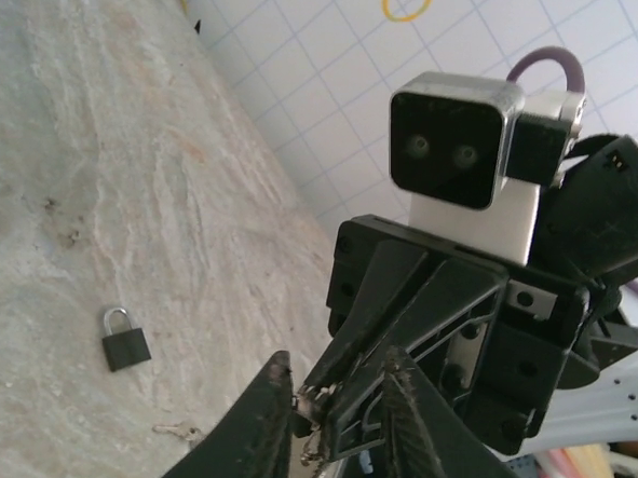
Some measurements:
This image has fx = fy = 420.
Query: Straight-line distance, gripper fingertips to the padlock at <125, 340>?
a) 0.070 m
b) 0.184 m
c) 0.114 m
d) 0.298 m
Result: d) 0.298 m
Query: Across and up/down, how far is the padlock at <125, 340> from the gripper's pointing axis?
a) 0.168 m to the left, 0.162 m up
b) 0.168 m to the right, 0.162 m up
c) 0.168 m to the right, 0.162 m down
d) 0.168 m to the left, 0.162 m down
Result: d) 0.168 m to the left, 0.162 m down
